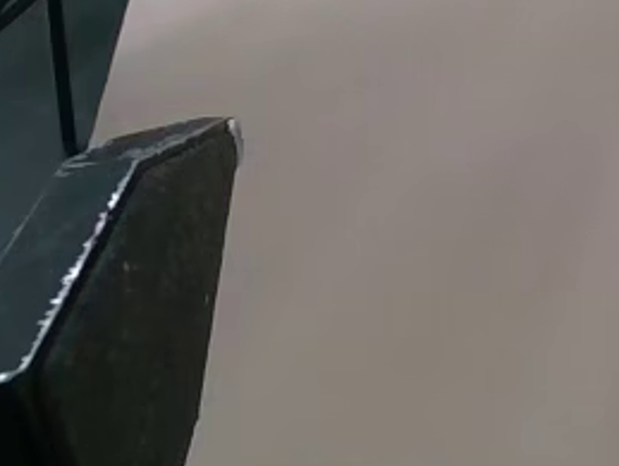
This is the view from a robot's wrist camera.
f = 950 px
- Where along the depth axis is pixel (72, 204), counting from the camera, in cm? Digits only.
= 7.4
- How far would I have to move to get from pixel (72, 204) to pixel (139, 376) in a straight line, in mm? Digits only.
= 14
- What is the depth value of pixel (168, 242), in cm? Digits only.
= 8.2
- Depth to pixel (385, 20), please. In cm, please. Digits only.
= 36.9
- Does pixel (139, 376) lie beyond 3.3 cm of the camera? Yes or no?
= yes
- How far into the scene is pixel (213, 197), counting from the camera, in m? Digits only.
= 0.099
